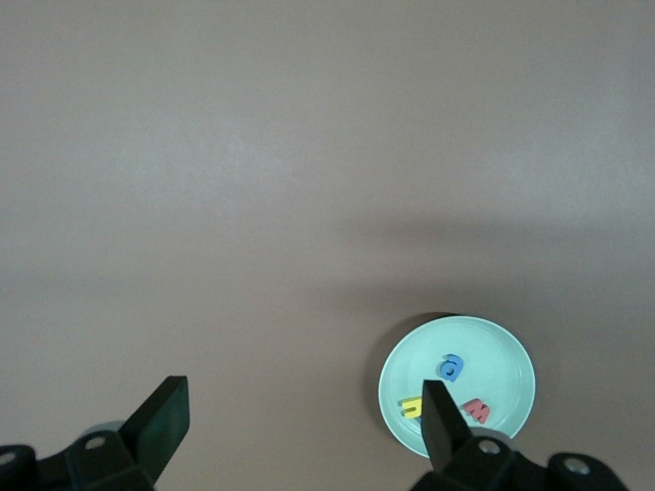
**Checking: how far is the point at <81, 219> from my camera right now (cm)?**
It's about 50.3 centimetres away.

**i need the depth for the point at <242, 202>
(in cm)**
Roughly 49.8 centimetres from the viewpoint.

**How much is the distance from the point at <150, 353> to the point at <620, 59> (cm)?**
Approximately 69.5 centimetres.

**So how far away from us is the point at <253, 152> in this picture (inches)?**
About 19.3 inches.

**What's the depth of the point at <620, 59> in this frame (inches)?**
That's 18.6 inches.

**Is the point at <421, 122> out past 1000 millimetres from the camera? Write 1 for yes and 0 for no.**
0

